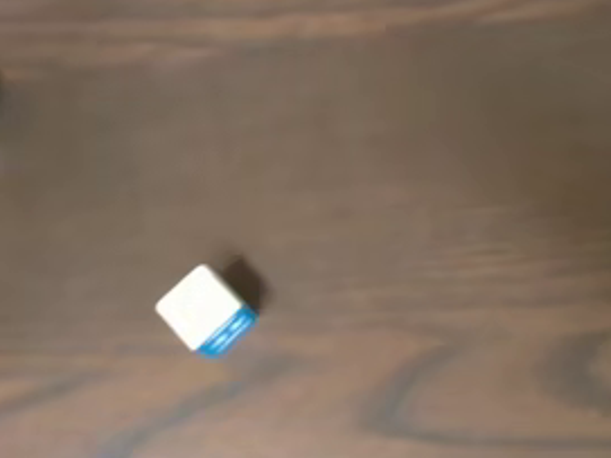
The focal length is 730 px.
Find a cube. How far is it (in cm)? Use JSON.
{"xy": [201, 310], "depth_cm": 35.2}
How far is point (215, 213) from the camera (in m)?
0.395
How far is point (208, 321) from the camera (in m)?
0.350
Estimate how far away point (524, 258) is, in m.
0.374
